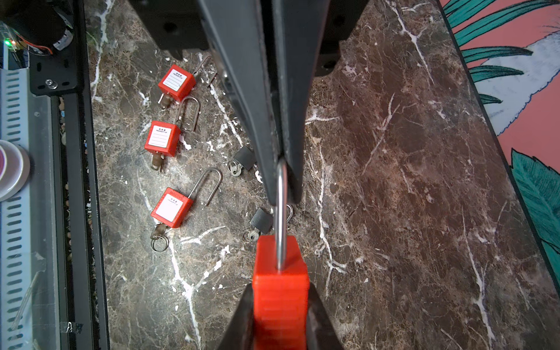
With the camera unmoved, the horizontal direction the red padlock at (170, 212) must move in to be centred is right.
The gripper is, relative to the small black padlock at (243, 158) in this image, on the right.
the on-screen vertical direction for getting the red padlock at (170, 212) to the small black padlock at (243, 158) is up
